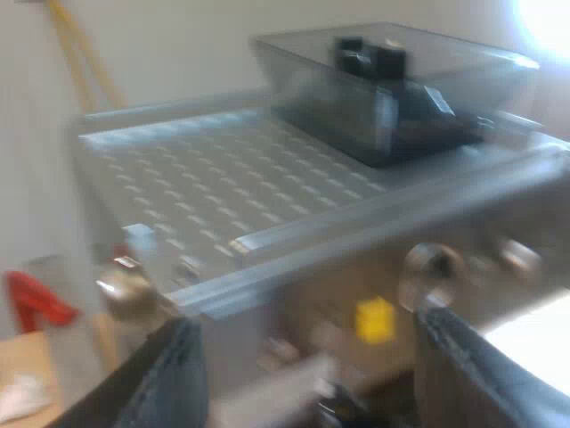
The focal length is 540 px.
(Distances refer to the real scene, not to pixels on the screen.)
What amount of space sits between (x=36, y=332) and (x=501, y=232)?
58.1cm

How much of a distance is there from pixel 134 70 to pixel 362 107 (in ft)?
1.200

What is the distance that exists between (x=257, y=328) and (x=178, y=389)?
15.6 centimetres

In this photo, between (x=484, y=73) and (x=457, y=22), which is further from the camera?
(x=457, y=22)

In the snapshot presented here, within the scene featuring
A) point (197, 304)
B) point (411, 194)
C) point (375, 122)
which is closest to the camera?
point (197, 304)

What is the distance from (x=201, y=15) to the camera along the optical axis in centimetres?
63.1

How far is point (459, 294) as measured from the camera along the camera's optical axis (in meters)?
0.332

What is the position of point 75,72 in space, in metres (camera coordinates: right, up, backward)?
(-0.239, 0.171, -0.601)

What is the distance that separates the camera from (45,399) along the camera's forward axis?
1.899 ft

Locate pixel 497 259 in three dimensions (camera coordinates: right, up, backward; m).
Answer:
(0.128, -0.020, -0.339)

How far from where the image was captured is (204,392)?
0.384 ft

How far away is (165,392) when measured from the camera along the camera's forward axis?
9.1 centimetres

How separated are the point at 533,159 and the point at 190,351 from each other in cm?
31.3

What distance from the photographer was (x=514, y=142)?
1.248 feet

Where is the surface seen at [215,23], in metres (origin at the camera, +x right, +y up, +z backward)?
(-0.090, 0.241, -0.642)

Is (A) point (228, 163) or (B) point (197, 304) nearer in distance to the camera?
(B) point (197, 304)

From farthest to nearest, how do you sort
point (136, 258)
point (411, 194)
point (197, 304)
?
point (411, 194), point (136, 258), point (197, 304)

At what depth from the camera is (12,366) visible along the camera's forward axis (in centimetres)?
62.9

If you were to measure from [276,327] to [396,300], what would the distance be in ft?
0.263

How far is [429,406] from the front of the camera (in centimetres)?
10.8

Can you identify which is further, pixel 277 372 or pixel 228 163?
pixel 228 163

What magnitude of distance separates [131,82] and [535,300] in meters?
0.481

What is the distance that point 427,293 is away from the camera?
0.316 metres
